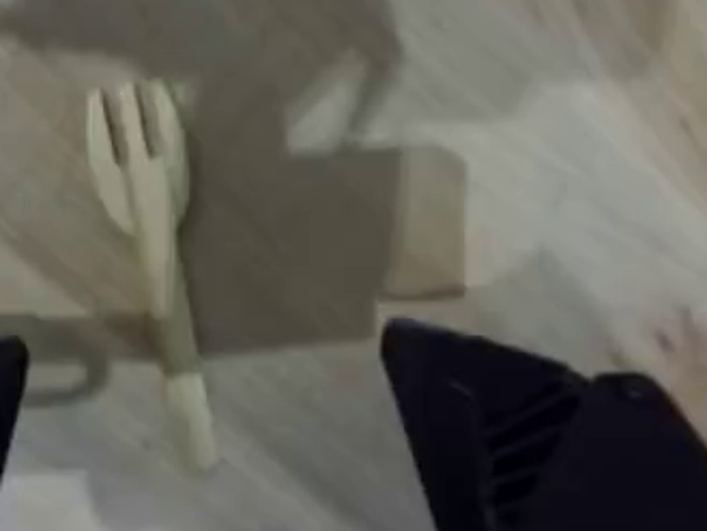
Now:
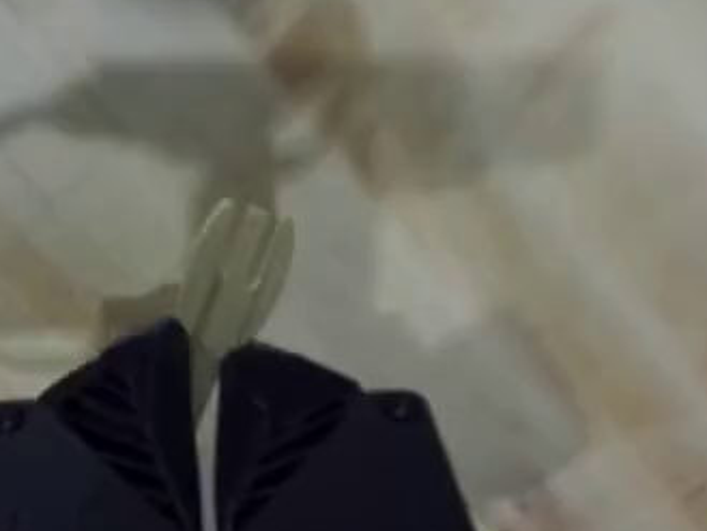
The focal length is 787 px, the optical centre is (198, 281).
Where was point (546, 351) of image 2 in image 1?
[703, 147]
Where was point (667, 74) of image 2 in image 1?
out of view
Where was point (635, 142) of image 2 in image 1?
out of view
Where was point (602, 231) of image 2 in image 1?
out of view
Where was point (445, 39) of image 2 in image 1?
out of view
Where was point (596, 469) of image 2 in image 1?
out of view
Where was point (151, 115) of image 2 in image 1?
out of view
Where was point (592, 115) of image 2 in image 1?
out of view
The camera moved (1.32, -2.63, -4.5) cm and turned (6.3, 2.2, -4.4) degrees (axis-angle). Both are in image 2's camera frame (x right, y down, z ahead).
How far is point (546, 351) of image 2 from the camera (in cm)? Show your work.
In image 1: (703, 147)
Lens distortion: small
Corrected for the turn = (703, 147) rotated by (-6.3, -2.2, 4.4) degrees = (662, 273)
Parallax in x = 662 - 546 = 116 px
Pixels from centre = 662 - 198 = 464 px
Depth = (focal length * move right - pixels from centre * move ahead) / parallax = (787 * 1.32 - 464 * (-4.5)) / 116 = (1038.84 - (-2088)) / 116 = 3126.84 / 116 = 27.0 cm
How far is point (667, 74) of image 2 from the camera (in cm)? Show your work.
In image 1: out of view, so can't triangulate
Depth by eye ~ 24.5 cm
